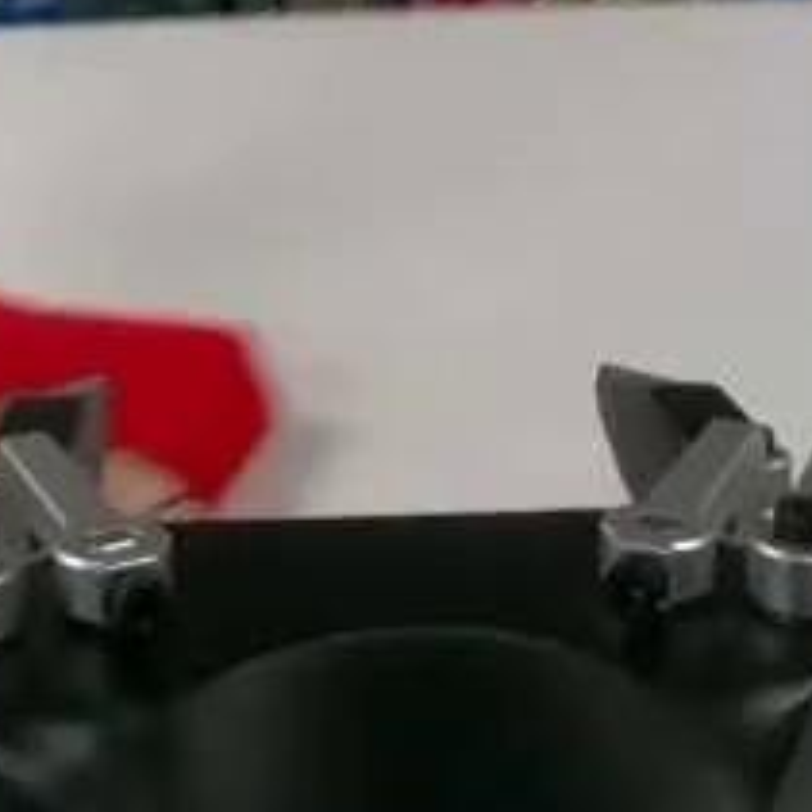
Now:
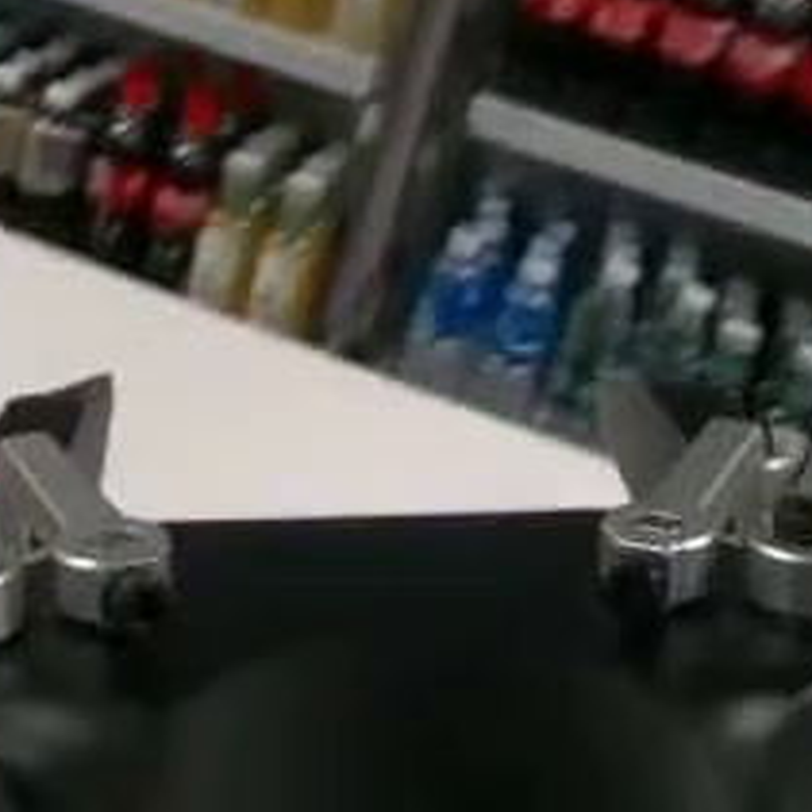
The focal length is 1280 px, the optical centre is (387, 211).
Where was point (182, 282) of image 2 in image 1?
hidden
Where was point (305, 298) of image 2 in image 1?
hidden
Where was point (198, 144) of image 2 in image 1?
out of view
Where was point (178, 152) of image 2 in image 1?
out of view
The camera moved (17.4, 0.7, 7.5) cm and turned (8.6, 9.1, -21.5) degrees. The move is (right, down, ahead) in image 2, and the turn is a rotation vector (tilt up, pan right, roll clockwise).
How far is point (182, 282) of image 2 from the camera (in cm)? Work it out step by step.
In image 1: hidden, so can't triangulate
Estimated depth ≈ 142.7 cm
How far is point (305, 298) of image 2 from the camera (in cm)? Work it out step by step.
In image 1: hidden, so can't triangulate
Estimated depth ≈ 139.4 cm
